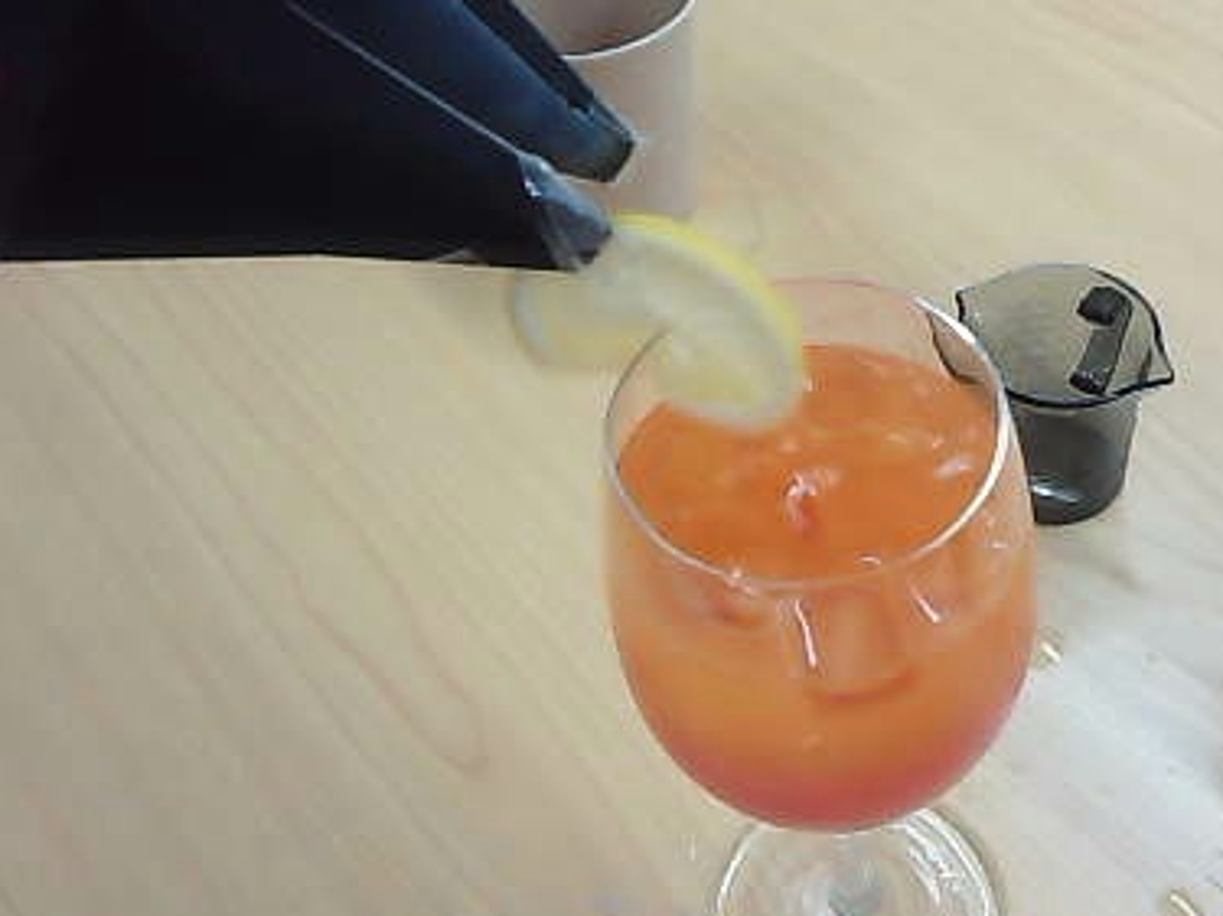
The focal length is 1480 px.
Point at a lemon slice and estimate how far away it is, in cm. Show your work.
Pixel: (728, 366)
Edge pixels: (557, 273), (801, 356)
Apparent span = √((801 - 557)² + (356 - 273)²) = 258 px
True span ≈ 4.2 cm
Distance = focal length · true span / apparent span = 1480 · 4.2 / 258 = 24.1 cm
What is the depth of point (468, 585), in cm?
46.1
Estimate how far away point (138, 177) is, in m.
0.20
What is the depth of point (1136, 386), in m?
0.42
